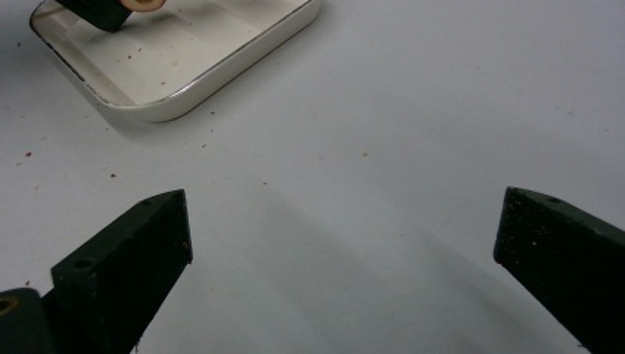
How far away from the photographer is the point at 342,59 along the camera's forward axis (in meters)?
0.18

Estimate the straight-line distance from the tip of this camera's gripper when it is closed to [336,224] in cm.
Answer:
2.0

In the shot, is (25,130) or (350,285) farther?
(25,130)

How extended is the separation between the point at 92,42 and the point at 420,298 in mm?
244

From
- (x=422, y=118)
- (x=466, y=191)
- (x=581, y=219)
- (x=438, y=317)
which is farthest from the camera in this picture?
(x=422, y=118)

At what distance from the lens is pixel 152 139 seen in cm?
16.2

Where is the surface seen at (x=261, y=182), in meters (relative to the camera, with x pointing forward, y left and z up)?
(0.142, 0.022, -0.002)

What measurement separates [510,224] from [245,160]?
108mm

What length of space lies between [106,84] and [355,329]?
185 millimetres

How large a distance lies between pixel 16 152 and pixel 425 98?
0.695 ft

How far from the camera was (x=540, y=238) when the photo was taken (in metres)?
0.07

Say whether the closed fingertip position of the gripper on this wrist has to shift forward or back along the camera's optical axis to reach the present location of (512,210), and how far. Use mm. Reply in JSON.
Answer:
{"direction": "back", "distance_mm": 30}

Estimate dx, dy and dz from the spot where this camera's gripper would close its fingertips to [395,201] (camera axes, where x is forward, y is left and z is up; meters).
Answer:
(0.018, -0.025, -0.004)

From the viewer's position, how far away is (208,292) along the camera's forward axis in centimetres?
11.9

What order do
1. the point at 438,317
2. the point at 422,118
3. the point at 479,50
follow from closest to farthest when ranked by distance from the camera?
the point at 438,317
the point at 422,118
the point at 479,50

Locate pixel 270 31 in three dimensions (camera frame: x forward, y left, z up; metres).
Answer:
(0.170, 0.022, 0.077)

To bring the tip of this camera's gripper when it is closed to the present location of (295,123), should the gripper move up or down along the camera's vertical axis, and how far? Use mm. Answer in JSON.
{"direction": "up", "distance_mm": 33}

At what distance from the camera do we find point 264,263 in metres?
0.12

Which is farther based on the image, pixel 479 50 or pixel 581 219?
pixel 479 50

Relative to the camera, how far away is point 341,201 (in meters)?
0.13

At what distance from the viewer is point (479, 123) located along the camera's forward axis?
0.15 meters

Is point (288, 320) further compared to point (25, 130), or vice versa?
point (25, 130)

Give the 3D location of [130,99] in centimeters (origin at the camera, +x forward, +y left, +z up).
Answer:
(17.5, 10.0, 4.2)

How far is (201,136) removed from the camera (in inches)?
6.28

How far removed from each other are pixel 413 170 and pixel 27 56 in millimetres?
255

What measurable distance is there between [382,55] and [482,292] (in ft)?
0.42

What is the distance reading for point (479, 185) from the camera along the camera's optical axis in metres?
0.13
